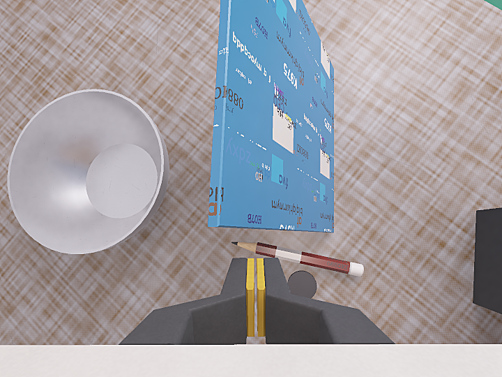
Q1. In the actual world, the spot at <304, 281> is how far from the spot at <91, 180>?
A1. Approx. 7.2 inches.

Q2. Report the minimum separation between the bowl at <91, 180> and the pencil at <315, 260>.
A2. Approx. 2.3 inches.

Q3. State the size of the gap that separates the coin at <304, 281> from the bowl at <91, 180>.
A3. Approx. 4.1 inches.

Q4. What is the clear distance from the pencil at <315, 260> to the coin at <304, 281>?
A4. Approx. 0.2 inches.

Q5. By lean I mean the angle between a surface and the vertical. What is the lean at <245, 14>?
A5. Approx. 21°.

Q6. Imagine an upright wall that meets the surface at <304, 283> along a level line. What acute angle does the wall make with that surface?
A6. Approx. 90°.

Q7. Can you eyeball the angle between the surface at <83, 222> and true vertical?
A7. Approx. 38°.

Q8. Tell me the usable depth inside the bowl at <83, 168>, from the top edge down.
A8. Approx. 1.8 inches.

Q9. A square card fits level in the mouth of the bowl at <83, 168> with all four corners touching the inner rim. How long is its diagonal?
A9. Approx. 4.2 inches.

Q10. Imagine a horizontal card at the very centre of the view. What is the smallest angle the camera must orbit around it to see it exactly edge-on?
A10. Approx. 79°.

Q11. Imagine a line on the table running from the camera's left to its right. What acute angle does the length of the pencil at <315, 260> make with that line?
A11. Approx. 12°.

